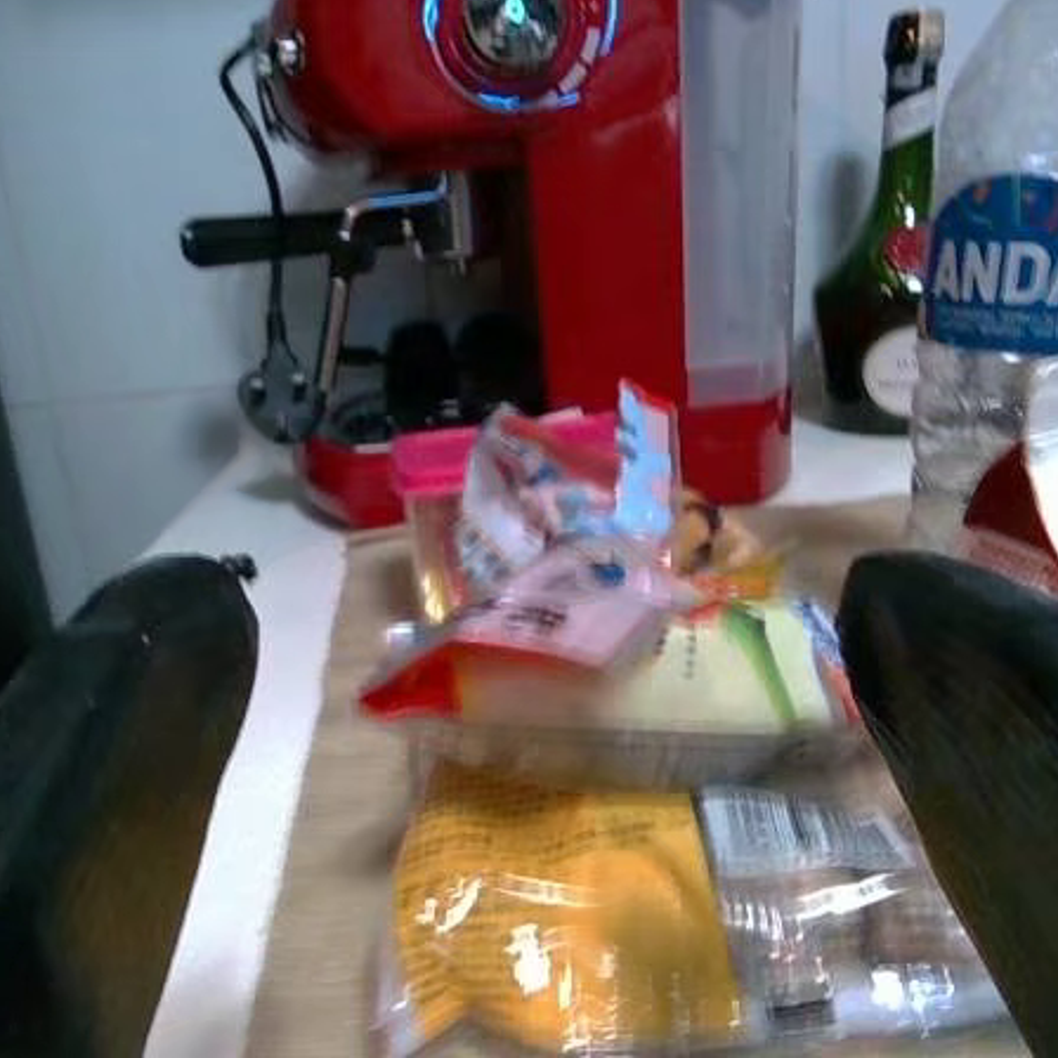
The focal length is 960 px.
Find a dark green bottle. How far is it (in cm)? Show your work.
Pixel: (882, 232)
Opposite edges: (853, 429), (900, 13)
Apparent size = sqrt((900 - 853)^2 + (429 - 13)^2) = 419 px
Actual size ≈ 22.7 cm
Depth = focal length * actual size / apparent size = 960 * 22.7 / 419 = 52.0 cm
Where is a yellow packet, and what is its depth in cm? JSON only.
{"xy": [572, 929], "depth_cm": 16.5}
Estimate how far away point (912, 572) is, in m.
0.090
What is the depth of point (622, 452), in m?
0.227
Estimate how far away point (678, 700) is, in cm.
17.2
